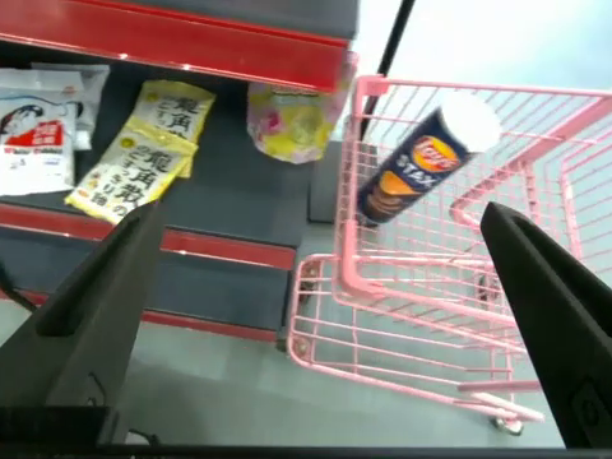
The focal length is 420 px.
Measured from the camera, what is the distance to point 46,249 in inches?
39.98

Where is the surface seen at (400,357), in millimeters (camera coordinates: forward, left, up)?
(1107, -247, -337)

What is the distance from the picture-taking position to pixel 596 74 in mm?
1812

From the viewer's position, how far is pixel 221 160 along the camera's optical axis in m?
0.73

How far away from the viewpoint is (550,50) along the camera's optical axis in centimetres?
183.3

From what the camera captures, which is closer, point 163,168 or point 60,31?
point 60,31

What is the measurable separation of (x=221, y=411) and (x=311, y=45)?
0.96 metres

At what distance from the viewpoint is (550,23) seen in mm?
1899

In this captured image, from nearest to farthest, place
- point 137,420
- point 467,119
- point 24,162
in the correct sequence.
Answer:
point 467,119 → point 24,162 → point 137,420

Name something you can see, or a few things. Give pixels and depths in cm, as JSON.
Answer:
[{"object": "blue can", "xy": [425, 161], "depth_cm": 47.2}]

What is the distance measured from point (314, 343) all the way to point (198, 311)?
0.999ft

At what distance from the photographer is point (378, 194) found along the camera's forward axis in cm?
55.4

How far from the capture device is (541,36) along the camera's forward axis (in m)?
1.86

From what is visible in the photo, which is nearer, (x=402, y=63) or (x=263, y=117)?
(x=263, y=117)

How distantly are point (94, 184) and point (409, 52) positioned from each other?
144.8 cm

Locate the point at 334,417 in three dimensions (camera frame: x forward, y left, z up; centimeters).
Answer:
(105.4, -7.1, -47.4)

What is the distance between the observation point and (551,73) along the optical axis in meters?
1.78

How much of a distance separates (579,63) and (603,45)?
18.8cm
